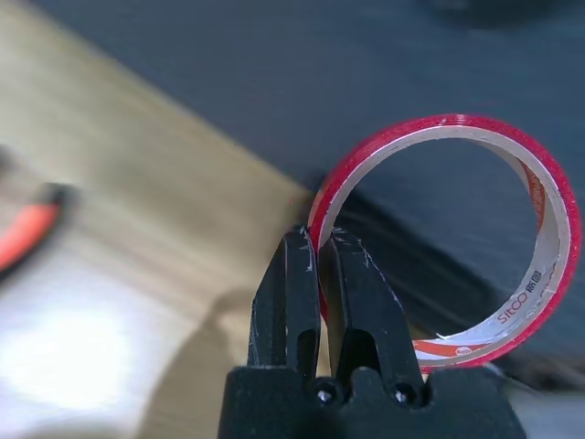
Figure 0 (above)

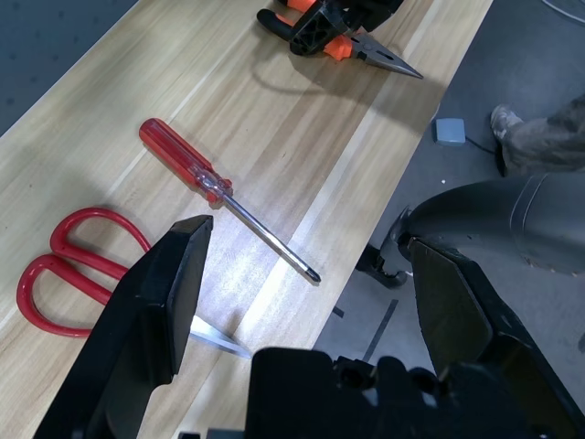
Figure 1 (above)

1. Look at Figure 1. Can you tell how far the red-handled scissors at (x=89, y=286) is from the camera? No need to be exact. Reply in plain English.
The red-handled scissors at (x=89, y=286) has a depth from the camera of 25cm.
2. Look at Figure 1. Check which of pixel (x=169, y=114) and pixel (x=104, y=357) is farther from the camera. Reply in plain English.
Checking pixel (x=169, y=114) against pixel (x=104, y=357), the farther from the camera turns out to be pixel (x=169, y=114).
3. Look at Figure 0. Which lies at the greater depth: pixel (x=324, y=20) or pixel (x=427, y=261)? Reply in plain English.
As for pixel (x=324, y=20) and pixel (x=427, y=261), the farther away is pixel (x=427, y=261).
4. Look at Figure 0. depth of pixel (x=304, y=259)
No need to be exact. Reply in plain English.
Relative to the camera, pixel (x=304, y=259) sits at a depth of 10cm.
